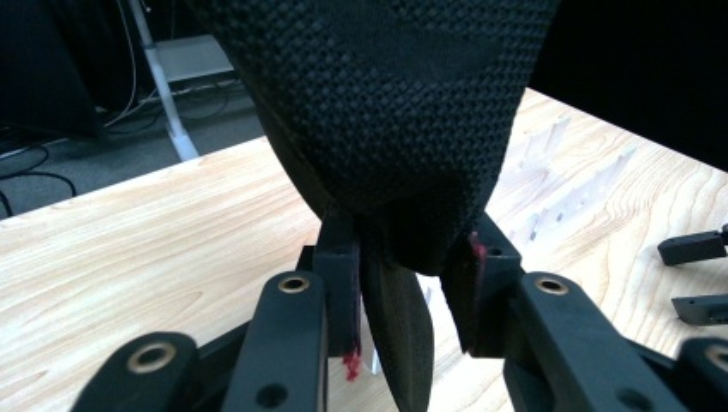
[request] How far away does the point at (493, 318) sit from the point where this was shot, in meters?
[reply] 0.079
